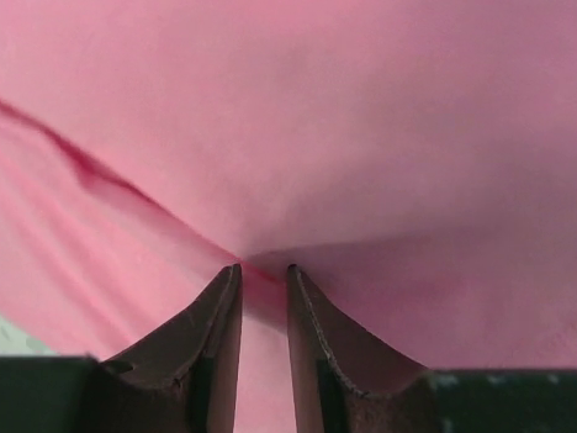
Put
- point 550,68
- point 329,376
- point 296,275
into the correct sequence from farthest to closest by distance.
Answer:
point 296,275 > point 550,68 > point 329,376

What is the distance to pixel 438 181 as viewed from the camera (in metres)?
0.13

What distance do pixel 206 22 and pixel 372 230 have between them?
0.242ft

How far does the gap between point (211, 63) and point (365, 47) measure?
4.4cm

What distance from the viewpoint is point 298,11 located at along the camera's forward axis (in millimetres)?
123

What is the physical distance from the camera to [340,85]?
0.414 feet

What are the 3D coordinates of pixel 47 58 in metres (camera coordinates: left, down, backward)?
(0.081, -0.053, -0.159)

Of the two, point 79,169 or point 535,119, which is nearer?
point 535,119

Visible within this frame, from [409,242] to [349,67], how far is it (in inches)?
1.99

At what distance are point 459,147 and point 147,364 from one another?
88mm

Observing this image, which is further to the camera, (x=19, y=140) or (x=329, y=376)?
(x=19, y=140)

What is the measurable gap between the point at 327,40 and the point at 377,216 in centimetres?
4.9

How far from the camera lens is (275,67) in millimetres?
131

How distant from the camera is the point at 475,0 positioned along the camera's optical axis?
0.11 metres

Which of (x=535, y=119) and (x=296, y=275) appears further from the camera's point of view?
(x=296, y=275)

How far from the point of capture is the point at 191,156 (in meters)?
0.15

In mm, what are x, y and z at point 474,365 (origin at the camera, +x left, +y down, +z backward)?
(-55, 45, -146)

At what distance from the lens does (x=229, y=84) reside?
0.14 metres

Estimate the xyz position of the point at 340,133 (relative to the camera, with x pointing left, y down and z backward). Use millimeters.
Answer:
(-14, -22, -131)

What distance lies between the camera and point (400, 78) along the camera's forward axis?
120 mm

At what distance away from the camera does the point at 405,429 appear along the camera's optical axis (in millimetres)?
46

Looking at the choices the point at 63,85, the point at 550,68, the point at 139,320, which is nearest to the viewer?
the point at 550,68
